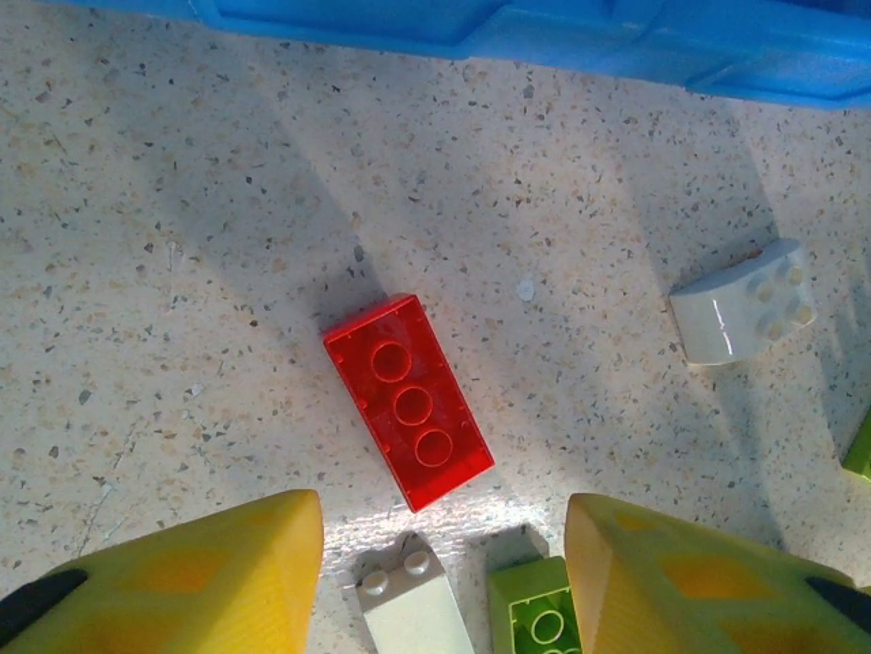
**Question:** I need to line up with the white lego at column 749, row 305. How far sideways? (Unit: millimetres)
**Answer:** 118 millimetres to the right

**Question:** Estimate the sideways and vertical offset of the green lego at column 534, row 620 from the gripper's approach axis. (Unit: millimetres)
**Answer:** 33 millimetres to the right / 108 millimetres down

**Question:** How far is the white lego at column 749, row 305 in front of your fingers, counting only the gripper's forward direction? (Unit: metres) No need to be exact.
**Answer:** ~0.12 metres

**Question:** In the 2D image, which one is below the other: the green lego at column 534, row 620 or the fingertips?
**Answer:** the green lego at column 534, row 620

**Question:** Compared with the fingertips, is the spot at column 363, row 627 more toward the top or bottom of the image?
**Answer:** bottom

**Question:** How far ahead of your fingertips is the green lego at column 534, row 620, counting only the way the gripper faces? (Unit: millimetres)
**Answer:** ~54 millimetres

